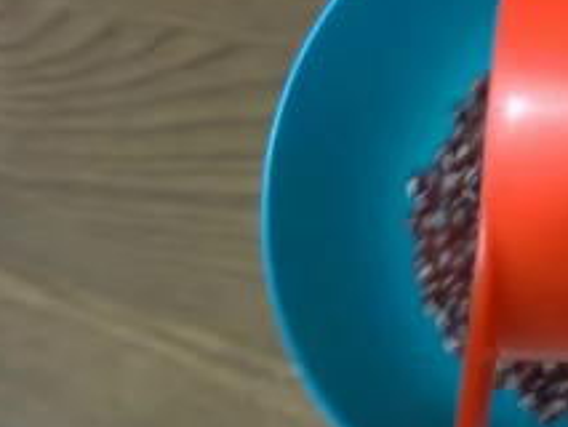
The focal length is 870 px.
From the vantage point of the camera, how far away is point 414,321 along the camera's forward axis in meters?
0.265

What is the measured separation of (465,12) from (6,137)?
0.258m

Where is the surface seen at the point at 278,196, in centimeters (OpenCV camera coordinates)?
(0.0, -0.4, 24.0)

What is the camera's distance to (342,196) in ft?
0.848

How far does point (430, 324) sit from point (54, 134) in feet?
0.738

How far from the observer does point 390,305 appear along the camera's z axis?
26.3cm

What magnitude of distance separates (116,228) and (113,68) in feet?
0.233

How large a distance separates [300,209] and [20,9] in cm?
25.3

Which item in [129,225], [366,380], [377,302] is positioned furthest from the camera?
[129,225]

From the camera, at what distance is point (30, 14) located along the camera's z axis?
1.460 feet

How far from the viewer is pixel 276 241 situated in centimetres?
23.8

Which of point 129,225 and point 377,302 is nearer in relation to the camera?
point 377,302

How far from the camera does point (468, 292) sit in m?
0.259

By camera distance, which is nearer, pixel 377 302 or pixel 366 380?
pixel 366 380

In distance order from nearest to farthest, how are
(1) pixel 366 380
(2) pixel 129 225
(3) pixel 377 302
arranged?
(1) pixel 366 380, (3) pixel 377 302, (2) pixel 129 225

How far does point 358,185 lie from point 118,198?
165 millimetres

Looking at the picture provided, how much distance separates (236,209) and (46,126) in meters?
0.110

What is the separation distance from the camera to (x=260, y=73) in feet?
1.226

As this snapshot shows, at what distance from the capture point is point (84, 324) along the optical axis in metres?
0.402

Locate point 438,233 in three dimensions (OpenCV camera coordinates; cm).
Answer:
(4.8, 0.6, 26.7)

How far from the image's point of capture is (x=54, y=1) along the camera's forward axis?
1.439ft

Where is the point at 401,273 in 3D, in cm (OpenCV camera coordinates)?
(3.7, 1.9, 27.0)

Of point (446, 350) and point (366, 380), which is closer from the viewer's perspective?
point (366, 380)
